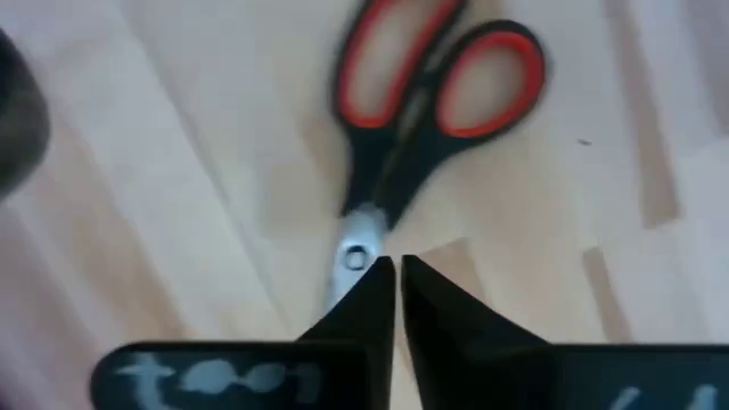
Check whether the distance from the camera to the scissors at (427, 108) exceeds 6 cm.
Yes
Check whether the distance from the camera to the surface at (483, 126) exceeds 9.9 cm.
Yes
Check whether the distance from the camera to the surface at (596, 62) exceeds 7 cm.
Yes
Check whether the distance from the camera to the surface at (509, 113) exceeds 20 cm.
No
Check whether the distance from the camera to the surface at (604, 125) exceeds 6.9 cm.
Yes
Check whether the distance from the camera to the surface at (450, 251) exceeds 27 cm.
No
